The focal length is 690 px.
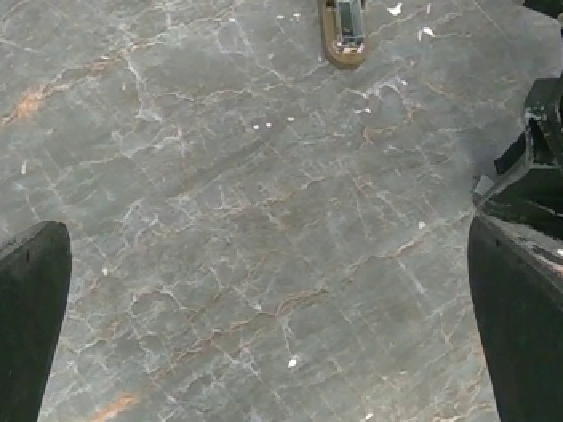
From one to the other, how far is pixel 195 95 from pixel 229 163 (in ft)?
0.151

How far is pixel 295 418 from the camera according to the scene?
35.3 cm

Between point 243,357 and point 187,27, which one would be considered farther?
point 187,27

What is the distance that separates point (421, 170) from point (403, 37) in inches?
3.50

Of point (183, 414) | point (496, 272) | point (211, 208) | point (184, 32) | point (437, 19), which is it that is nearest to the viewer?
point (496, 272)

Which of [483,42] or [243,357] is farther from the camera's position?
[483,42]

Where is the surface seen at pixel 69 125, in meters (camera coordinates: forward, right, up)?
(0.377, -0.117, 0.047)

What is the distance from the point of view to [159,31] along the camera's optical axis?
402mm

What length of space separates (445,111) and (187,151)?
0.157 meters

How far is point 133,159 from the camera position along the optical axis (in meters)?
0.378

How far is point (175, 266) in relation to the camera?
1.196 ft

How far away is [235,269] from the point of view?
369 mm

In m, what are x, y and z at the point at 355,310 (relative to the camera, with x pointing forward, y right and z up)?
(0.373, 0.039, -0.052)

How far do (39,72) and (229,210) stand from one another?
0.437ft

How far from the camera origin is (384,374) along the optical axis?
36.6 cm

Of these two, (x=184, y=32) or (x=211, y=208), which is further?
(x=184, y=32)

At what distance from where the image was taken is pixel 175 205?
374mm

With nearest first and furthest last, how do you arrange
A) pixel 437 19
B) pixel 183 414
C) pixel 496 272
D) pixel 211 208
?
pixel 496 272, pixel 183 414, pixel 211 208, pixel 437 19

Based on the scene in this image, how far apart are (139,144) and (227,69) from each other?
0.070 metres

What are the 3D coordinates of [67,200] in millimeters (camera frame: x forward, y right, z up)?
(366, -113, 6)

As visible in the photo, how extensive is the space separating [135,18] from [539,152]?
240 millimetres

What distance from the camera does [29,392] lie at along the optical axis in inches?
4.95

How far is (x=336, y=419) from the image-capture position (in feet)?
1.167
